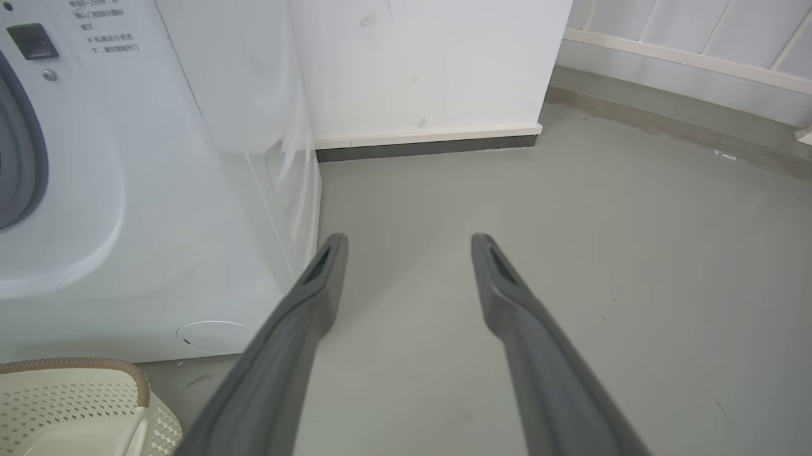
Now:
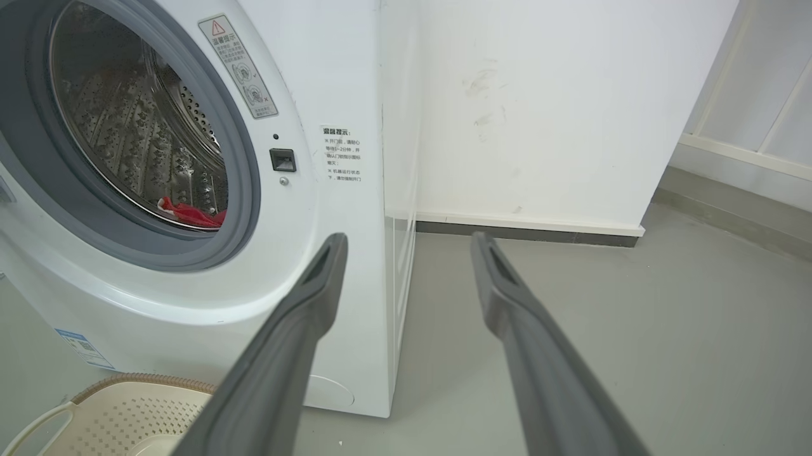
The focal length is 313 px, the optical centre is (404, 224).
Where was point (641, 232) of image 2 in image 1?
[539, 129]
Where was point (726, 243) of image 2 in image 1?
[613, 132]
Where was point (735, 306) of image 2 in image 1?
[622, 185]
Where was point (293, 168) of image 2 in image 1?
[53, 53]
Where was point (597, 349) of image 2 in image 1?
[504, 242]
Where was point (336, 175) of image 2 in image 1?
[102, 45]
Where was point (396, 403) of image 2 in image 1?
hidden
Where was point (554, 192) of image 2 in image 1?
[453, 97]
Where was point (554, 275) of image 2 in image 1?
[463, 183]
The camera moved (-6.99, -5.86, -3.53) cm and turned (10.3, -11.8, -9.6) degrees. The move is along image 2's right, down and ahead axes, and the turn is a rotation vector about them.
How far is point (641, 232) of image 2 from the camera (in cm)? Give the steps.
In image 1: (539, 129)
Lens distortion: small
Corrected for the turn = (539, 129) rotated by (-10.3, 11.8, 9.6) degrees = (629, 211)
Shift in y = 211 − 232 = -21 px
Pixels from centre = 211 − 224 = -13 px
Depth = (focal length × move down − pixels from centre × move ahead) / shift = (313 × (-5.86) − (-13) × (-3.53)) / (-21) = (-1834.18 − 45.89) / (-21) = -1880.07 / (-21) = 89.5 cm
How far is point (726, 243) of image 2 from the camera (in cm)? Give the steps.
In image 1: (613, 132)
Lens distortion: too large to triangulate
Depth ≈ 96.1 cm
